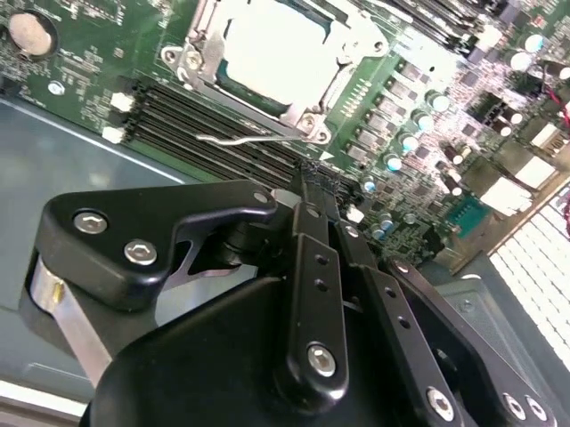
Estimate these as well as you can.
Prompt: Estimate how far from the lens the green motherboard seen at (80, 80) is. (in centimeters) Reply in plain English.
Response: 19.5 cm from the camera.

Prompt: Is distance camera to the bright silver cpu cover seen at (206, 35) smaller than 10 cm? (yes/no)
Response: no

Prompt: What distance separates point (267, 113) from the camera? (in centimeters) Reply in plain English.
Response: 19.9 cm, roughly.

